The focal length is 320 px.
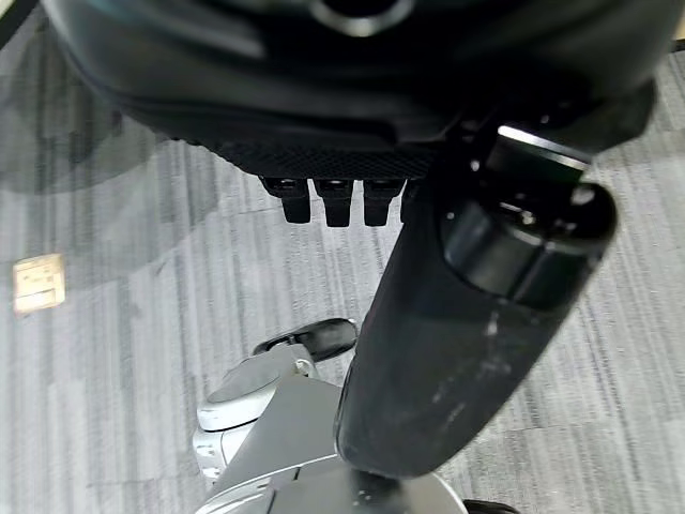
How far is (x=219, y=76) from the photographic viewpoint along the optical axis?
0.04m

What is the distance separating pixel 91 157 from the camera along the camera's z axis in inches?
29.40

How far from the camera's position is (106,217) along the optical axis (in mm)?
717

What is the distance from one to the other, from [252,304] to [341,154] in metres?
0.62

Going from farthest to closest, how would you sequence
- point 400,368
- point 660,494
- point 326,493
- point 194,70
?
1. point 660,494
2. point 326,493
3. point 400,368
4. point 194,70

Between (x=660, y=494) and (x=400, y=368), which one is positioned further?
(x=660, y=494)

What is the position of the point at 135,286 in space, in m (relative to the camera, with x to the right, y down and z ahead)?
(-0.468, 0.033, 0.684)

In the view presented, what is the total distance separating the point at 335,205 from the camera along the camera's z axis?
149 millimetres

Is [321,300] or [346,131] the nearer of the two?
[346,131]

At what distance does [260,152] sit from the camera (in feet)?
0.23

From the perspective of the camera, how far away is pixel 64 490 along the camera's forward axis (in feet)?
2.08

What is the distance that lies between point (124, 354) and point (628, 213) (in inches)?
40.01

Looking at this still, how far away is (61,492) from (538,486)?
0.91m

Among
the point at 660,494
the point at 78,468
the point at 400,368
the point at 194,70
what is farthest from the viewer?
the point at 78,468

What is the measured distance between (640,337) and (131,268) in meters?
0.99

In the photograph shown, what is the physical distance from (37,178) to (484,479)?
1144 mm

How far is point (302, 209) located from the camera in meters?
0.15

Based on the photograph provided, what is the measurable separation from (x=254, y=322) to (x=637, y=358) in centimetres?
69.5

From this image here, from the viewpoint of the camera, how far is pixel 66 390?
0.67 metres

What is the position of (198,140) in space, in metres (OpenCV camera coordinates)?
(-0.030, -0.024, 0.061)

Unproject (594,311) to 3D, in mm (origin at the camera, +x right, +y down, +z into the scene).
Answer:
(422, 72, 581)

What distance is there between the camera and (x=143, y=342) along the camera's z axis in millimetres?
664
